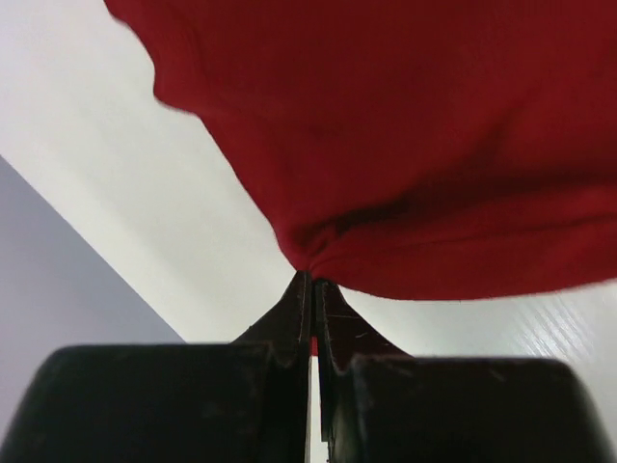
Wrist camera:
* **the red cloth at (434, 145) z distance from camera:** 15 cm
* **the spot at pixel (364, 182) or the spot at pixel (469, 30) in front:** The spot at pixel (469, 30)
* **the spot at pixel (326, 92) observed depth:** 15 cm
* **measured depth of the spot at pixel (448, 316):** 18 cm
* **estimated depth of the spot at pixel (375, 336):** 8 cm
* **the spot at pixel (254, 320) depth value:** 25 cm
